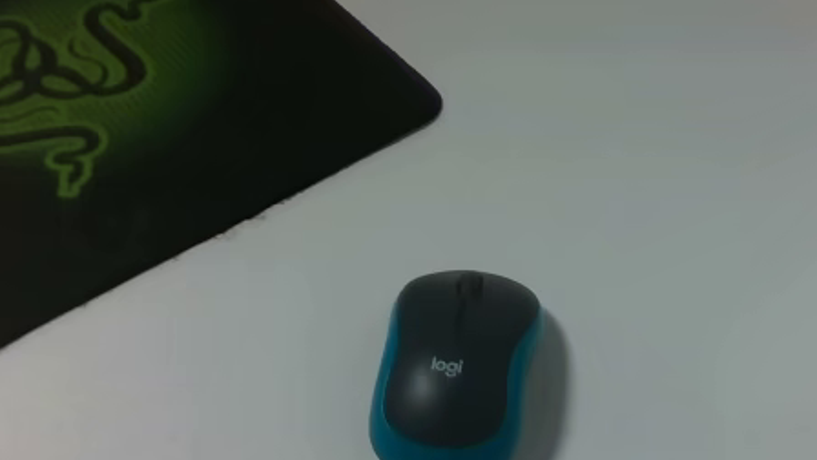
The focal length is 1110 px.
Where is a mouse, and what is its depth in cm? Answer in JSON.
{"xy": [464, 325], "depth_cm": 40.2}
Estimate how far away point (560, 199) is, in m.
0.496
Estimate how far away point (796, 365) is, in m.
0.440
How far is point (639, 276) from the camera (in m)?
0.468
